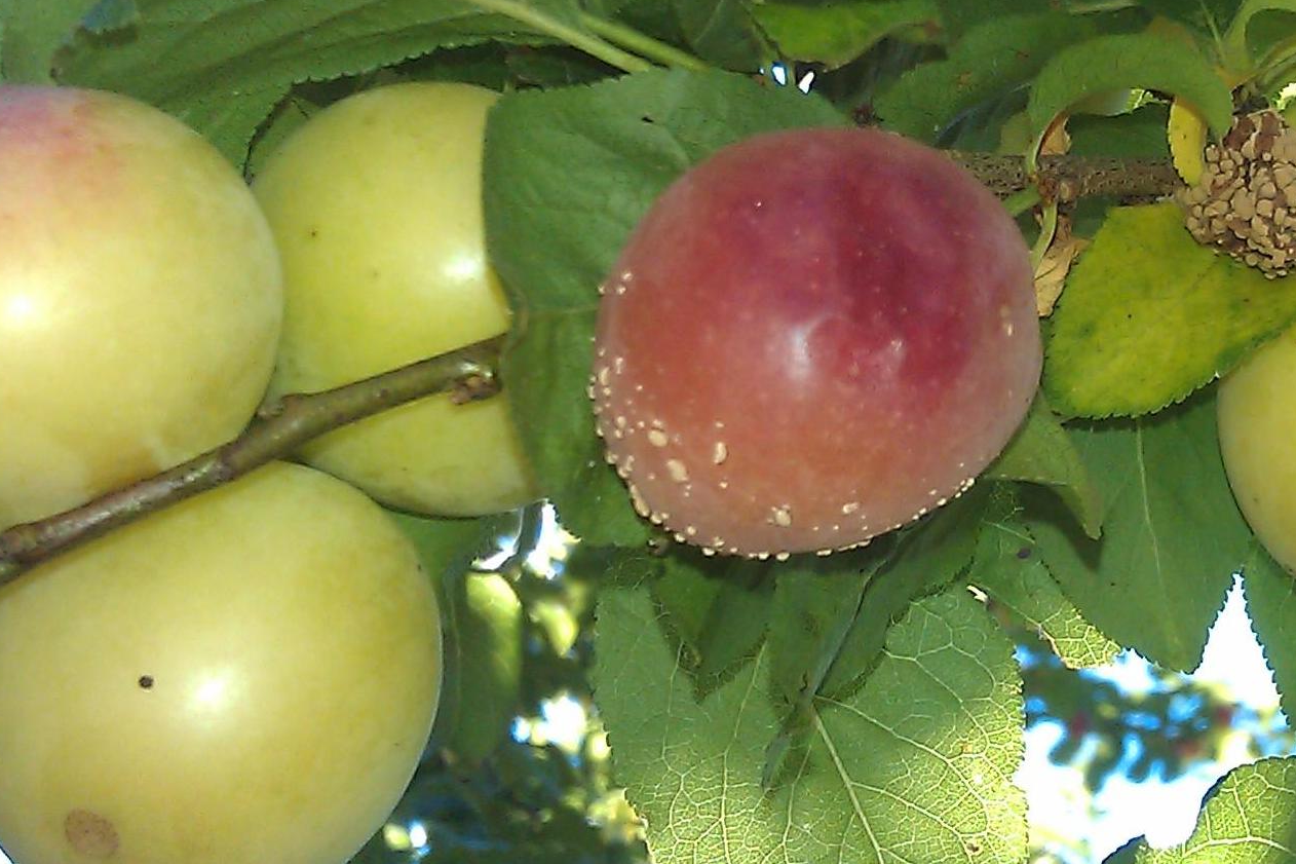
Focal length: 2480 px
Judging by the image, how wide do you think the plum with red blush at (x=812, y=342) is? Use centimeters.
3.5
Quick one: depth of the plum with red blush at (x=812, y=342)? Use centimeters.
18.5
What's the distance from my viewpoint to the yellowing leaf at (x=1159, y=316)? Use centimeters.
22.3
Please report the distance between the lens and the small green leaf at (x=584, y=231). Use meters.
0.210
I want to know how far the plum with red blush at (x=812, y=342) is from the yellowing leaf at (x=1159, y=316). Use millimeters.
51
